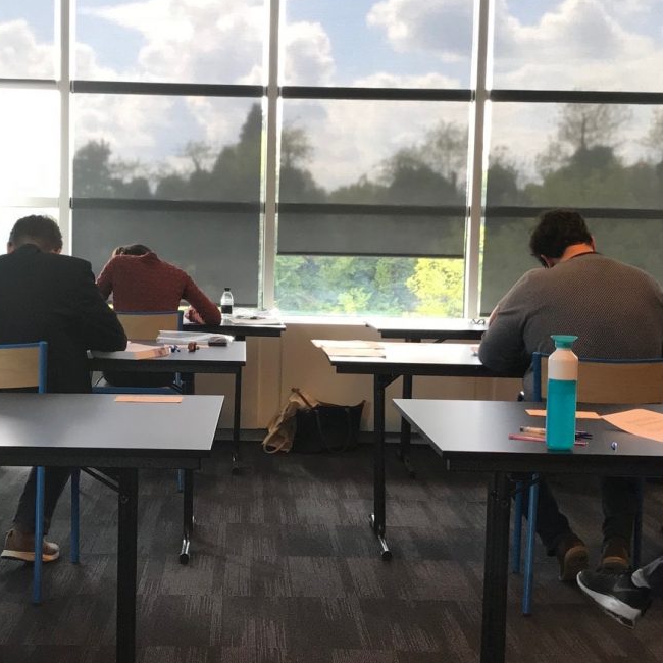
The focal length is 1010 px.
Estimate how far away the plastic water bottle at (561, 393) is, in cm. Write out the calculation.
Endpoints: (561, 335), (561, 452)
True size ≈ 25.3 cm
Apparent size = 452 - 335 = 117 px
Distance from the camera = focal length · true size / apparent size = 1010 · 25.3 / 117 = 218.4 cm
